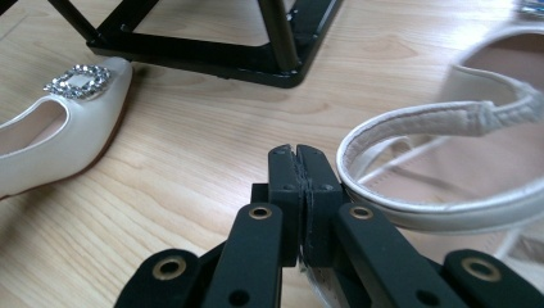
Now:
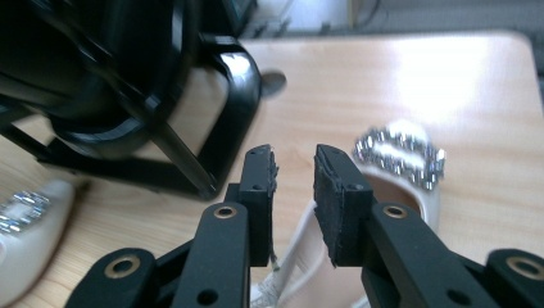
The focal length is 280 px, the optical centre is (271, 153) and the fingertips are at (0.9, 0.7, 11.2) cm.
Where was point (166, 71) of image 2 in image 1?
out of view
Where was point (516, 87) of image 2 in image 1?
out of view
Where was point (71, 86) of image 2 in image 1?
out of view
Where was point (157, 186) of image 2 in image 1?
[226, 71]
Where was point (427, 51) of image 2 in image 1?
out of view
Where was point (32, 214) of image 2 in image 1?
[94, 83]
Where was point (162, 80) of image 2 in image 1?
out of view
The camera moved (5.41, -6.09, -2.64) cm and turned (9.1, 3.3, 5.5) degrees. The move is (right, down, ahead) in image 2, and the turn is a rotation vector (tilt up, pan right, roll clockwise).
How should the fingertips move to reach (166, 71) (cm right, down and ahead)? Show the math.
In image 1: out of view, so can't triangulate
Depth ≈ 17.4 cm
Right of the camera = (x - centre x) × depth / focal length = (166 - 271) × 17.4 / 280 = -6.5 cm
Down from the camera = (y - centre y) × depth / focal length = (71 - 153) × 17.4 / 280 = -5.1 cm
Offset = (right, down, depth) - fingertips = (-6.5, -5.1, 17.4) - (0.9, 0.7, 11.2) = (-7.4, -5.8, 6.2) cm
Would the fingertips close on that exact spot? no
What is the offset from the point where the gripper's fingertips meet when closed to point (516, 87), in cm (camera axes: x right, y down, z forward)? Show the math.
In image 1: out of view, so can't triangulate
Depth ≈ 23.7 cm
Right of the camera ≈ 21.0 cm
Down from the camera ≈ -5.6 cm
Offset = (right, down, depth) - fingertips = (21.0, -5.6, 23.7) - (0.9, 0.7, 11.2) = (20.1, -6.3, 12.5) cm
Would the fingertips close on that exact spot? no
